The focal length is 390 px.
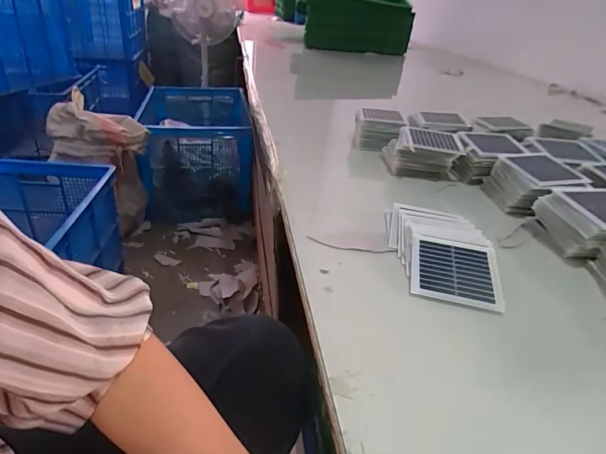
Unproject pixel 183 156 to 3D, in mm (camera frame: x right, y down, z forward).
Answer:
(-576, -341, 1815)

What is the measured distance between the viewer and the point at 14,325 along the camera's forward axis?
0.205m

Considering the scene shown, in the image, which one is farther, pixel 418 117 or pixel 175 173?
pixel 175 173

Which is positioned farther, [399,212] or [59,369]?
[399,212]

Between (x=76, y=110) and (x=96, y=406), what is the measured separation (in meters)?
1.362

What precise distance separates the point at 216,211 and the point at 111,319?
1730 millimetres

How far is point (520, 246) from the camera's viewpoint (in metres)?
0.563

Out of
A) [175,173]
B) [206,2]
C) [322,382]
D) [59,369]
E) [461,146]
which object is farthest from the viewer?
[206,2]

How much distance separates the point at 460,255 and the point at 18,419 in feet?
1.528

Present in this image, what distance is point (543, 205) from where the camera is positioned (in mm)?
576

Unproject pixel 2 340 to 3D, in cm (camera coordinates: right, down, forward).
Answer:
(-16.8, 6.4, 20.1)

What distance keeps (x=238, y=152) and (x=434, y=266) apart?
1482 mm

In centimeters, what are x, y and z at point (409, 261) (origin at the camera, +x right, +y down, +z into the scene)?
(12.8, 4.2, 48.9)

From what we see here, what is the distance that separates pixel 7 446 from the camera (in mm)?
338

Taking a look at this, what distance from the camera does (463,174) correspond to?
738mm

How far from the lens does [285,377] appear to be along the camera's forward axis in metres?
0.392

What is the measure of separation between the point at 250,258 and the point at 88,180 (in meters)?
0.742

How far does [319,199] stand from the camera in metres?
2.156

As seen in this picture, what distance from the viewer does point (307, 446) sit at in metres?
0.370

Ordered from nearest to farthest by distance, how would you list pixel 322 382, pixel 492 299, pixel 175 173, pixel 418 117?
1. pixel 322 382
2. pixel 492 299
3. pixel 418 117
4. pixel 175 173

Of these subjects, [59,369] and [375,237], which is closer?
[59,369]

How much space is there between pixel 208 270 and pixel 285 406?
1.293m

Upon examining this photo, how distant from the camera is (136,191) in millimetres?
1556
